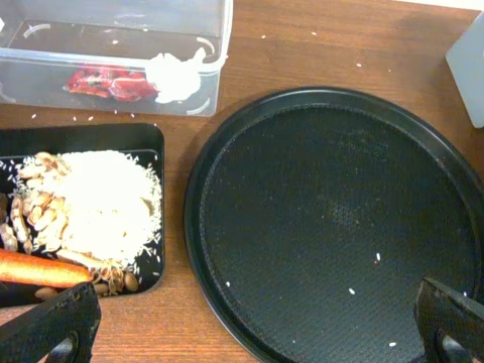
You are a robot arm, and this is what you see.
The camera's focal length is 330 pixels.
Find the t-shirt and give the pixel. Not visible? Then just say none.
none
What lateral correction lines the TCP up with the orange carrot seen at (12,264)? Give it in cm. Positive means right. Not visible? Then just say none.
-22.7
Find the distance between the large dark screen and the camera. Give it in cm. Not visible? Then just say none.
none
